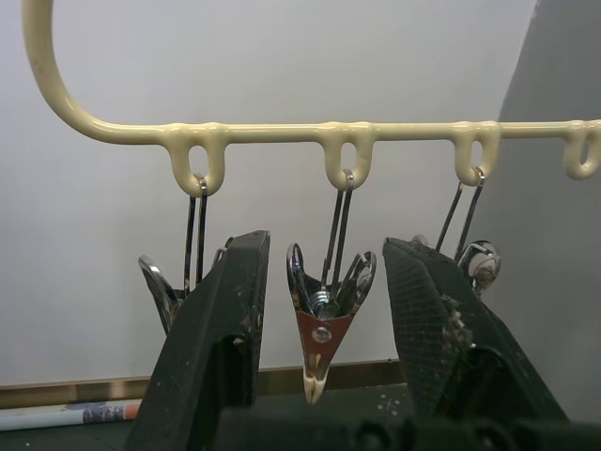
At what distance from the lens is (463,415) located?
0.066 metres

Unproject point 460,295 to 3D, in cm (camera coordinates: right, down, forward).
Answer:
(3.1, 1.4, 7.1)

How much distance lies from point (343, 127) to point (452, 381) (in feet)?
0.417

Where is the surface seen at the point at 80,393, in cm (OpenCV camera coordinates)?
(-56.3, 43.2, 93.6)

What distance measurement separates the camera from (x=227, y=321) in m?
0.065

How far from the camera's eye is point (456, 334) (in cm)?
6.5

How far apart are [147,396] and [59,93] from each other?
11.1 centimetres

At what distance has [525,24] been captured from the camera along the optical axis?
28.67 inches

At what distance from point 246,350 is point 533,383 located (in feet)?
0.158

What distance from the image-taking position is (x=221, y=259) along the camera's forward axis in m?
0.082

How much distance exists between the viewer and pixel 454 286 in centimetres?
7.3

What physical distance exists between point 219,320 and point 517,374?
51mm

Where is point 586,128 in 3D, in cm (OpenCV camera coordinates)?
(14.8, -5.0, 18.8)

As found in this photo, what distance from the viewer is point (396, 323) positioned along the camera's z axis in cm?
9.0

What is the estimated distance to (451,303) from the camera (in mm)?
69

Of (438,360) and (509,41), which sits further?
(509,41)

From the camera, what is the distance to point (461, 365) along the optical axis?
63 mm

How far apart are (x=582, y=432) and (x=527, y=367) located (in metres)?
0.014
